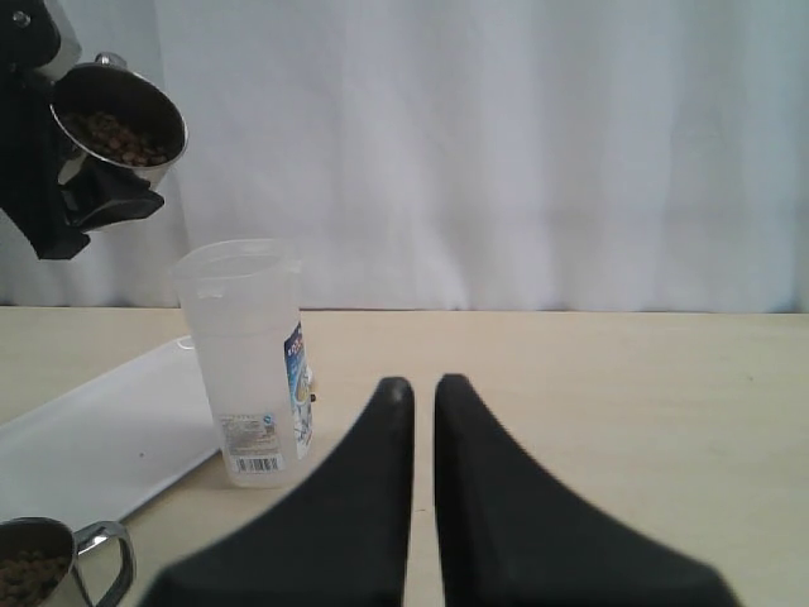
I need the width of the container at x=247, y=361. [centimetres]
6.8 cm
How much length does the container at x=247, y=361 have? [centimetres]
17.6 cm
How far does the camera sit from the container at x=247, y=361? [centimetres]
40.3 cm
camera to the white curtain at x=506, y=152 distance pls
[centimetres]
64.2 cm
How much distance separates the camera from the standing mug at x=51, y=570? [centimetres]
32.2 cm
